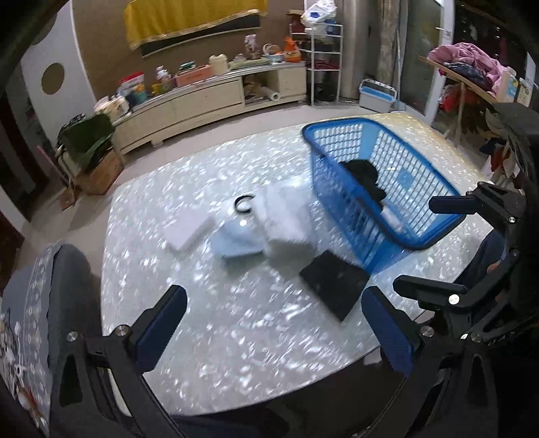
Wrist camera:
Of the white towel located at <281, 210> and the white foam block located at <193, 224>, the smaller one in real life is the white foam block.
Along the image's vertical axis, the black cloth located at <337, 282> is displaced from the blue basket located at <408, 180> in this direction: down.
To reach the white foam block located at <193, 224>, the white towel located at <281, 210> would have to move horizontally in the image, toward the left.
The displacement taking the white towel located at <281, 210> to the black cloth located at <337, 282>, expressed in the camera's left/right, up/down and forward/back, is 3 inches to the right, 4 inches down and 2 inches back.
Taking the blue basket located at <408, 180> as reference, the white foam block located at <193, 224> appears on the left side in the photo.
